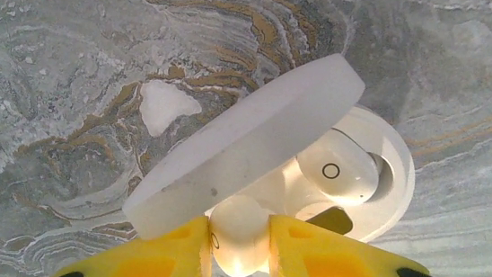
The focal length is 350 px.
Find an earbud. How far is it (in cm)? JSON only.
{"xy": [345, 173], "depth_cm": 8.6}
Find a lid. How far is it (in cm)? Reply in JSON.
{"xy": [275, 123], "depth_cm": 5.7}
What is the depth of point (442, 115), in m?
0.10
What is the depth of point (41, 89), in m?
0.13
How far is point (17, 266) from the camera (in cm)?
15.1
